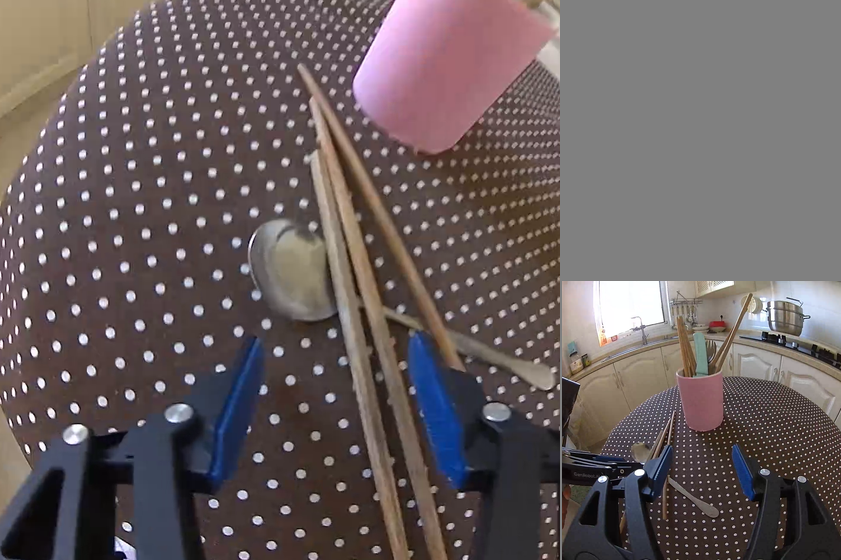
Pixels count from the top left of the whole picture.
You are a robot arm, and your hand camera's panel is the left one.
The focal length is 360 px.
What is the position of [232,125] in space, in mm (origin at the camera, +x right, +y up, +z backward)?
(-26, 77, -171)

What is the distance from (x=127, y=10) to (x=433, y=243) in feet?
3.927

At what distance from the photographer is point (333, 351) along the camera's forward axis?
146 millimetres

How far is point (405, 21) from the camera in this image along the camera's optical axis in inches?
5.48

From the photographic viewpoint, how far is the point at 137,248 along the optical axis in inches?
5.58

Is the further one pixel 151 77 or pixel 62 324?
pixel 151 77

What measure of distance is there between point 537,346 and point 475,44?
0.551ft

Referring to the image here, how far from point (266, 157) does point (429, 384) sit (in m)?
0.127

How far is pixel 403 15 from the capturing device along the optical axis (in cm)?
13.9

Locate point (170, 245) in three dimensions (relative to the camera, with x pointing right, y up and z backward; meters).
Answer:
(-0.046, 0.013, -0.145)

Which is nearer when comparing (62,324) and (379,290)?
(62,324)

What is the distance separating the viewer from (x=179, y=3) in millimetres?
198

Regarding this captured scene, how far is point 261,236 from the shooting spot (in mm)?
153

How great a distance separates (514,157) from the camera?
0.722 feet

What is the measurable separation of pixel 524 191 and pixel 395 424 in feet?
0.624

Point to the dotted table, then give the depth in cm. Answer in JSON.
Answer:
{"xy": [154, 210], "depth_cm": 14.8}

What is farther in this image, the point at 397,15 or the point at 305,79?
the point at 305,79

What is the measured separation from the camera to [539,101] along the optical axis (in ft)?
0.889
